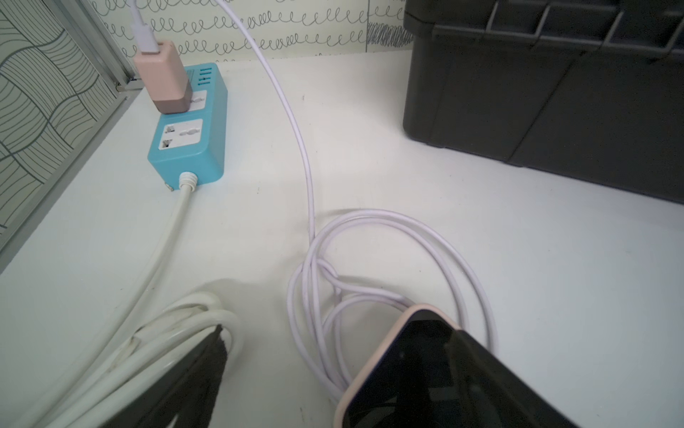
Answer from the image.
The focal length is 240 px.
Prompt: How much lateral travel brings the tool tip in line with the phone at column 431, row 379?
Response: 40 millimetres to the right

